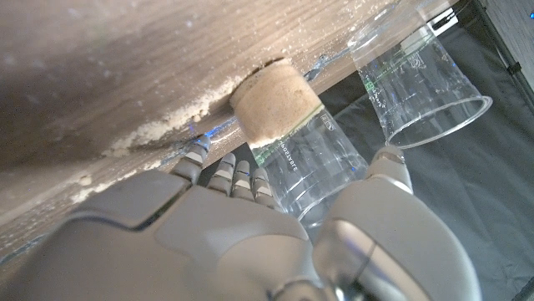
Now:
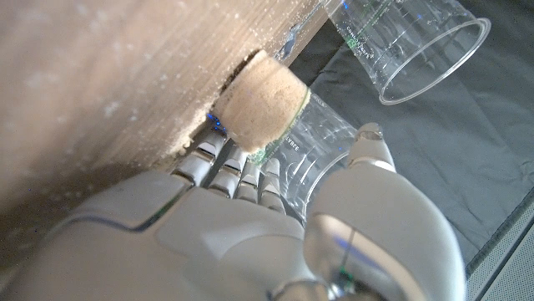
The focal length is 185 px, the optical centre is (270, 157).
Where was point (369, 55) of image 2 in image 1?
[381, 104]
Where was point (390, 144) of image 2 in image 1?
hidden
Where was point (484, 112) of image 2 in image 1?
[472, 202]
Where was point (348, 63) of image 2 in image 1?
[354, 120]
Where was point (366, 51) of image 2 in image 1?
[379, 100]
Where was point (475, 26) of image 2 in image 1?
[479, 101]
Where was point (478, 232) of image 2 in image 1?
out of view
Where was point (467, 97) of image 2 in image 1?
[458, 183]
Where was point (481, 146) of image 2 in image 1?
[468, 235]
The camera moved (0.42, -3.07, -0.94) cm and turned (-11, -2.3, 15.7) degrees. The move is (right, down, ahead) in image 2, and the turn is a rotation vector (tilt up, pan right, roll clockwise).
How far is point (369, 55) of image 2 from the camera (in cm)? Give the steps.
Same point in image 1: (381, 104)
Lens distortion: small, but non-square pixels can throw off triangulation
Estimated depth ≈ 19.8 cm
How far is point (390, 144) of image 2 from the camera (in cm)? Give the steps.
Same point in image 1: hidden, so can't triangulate
Estimated depth ≈ 51.4 cm
